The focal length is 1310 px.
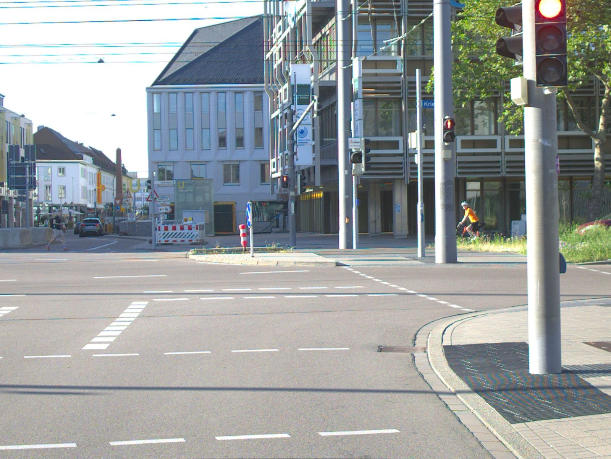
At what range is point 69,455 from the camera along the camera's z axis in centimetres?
797

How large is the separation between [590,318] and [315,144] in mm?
50431

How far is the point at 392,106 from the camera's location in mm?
72398

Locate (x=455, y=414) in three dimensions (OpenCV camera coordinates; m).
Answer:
(1.09, 1.34, 9.56)

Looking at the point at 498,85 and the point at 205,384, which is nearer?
the point at 205,384

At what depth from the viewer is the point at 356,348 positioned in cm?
1376

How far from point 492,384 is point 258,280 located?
1397 centimetres

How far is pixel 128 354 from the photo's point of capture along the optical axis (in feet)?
43.2

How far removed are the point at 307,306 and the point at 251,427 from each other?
1042cm

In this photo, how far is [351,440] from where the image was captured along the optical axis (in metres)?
8.53

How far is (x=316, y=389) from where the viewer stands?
10777 mm

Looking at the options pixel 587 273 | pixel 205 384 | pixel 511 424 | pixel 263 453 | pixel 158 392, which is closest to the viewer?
pixel 263 453

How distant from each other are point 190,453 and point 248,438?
2.36ft

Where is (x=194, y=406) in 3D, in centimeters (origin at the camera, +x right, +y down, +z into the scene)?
(-83, 132, 984)

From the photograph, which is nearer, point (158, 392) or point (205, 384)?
point (158, 392)

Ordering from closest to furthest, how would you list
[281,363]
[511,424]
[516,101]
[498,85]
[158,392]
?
[511,424] < [158,392] < [281,363] < [498,85] < [516,101]

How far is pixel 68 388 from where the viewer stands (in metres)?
10.8

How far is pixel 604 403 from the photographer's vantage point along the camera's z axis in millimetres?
9837

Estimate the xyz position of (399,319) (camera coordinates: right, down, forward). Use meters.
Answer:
(1.23, 1.17, 17.14)

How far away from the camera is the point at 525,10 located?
58066mm

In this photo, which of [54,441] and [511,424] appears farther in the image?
[511,424]

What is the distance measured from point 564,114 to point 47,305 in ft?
166

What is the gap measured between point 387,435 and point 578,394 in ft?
7.43
